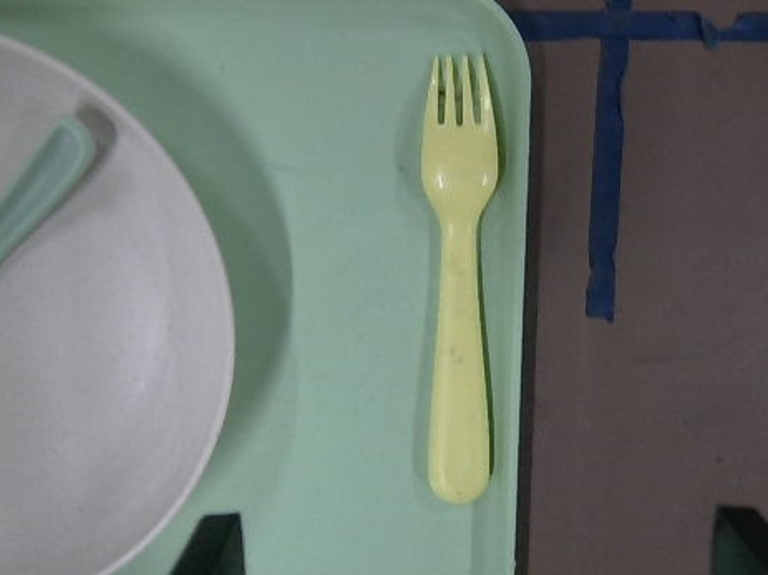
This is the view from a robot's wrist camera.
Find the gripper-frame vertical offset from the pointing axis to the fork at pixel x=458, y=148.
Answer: up 8.1 cm
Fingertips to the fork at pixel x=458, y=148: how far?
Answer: 13.6 cm
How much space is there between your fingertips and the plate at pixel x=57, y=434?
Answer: 18.5 cm
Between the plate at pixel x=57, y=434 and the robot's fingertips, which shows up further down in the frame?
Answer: the robot's fingertips
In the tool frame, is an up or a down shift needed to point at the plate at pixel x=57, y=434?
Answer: down
